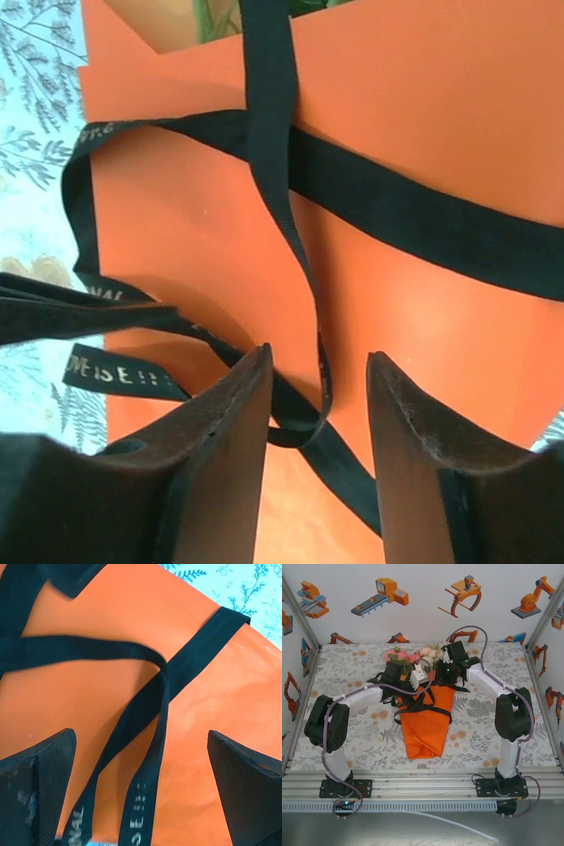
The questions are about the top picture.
The left-right offset of the ribbon near (x=446, y=224) with respect to the end effector is forty-four millimetres right.
The straight-line distance between the gripper tips and the paper near (x=483, y=137) is eighty-seven millimetres.
